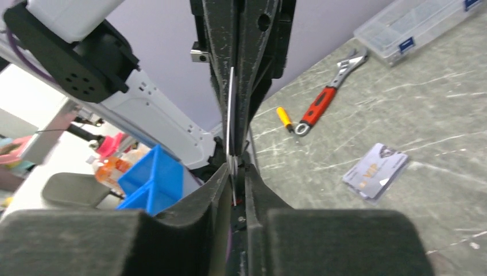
### Would the pale VIP credit card located at [371, 175] make it through a 4 cm-wide passage? Answer yes or no.
no

### Please, the length of the pale VIP credit card located at [371, 175] in cm?
9.0 cm

### Estimate the camera's range to the pale VIP credit card located at [371, 175]. I need it in cm.
39.5 cm

